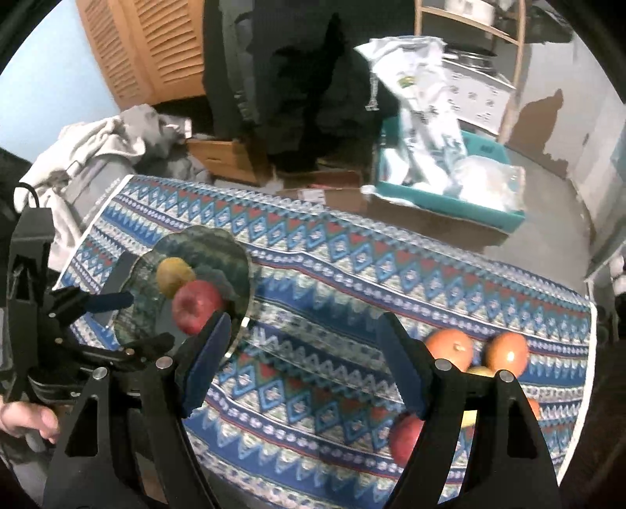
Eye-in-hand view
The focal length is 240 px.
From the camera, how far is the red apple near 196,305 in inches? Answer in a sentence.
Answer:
It's about 10.4 inches away.
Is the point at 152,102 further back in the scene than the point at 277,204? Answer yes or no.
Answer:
Yes.
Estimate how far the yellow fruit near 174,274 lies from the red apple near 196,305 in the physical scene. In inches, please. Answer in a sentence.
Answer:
It's about 2.5 inches.
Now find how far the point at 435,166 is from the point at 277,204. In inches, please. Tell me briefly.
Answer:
~13.4 inches
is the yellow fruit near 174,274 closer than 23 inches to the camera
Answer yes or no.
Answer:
Yes.
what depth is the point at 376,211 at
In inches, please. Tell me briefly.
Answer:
About 19.4 inches from the camera.
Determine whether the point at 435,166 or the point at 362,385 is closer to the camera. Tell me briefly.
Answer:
Looks like the point at 362,385.
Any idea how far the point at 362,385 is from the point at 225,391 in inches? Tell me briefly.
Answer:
Roughly 6.4 inches.
